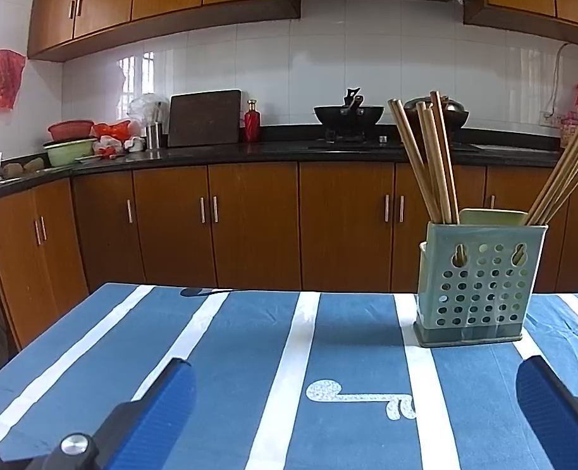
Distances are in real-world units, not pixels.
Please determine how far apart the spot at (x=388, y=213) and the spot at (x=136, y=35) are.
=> 1.75 m
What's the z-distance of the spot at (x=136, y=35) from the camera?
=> About 1.94 m.
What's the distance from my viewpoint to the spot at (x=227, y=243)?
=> Roughly 1.68 m from the viewpoint.
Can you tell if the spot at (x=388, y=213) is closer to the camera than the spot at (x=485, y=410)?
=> No.
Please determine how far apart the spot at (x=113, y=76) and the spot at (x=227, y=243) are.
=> Roughly 1.45 m in a straight line.
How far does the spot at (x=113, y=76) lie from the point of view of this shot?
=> The camera is 2.17 m from the spot at (x=113, y=76).
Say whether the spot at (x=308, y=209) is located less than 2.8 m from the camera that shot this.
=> Yes.
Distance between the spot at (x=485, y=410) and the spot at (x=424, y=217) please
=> Close to 1.30 m.
